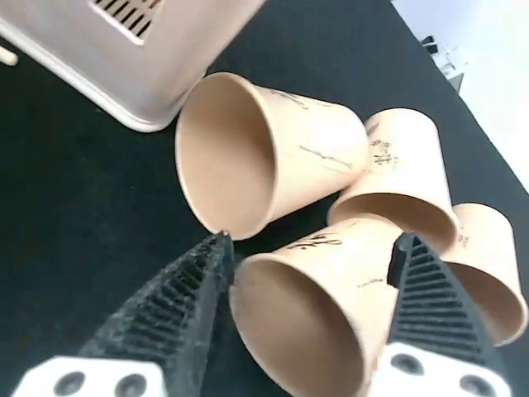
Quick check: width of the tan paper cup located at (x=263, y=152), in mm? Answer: approximately 94 mm
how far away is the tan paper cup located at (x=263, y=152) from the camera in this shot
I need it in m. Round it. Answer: approximately 0.22 m
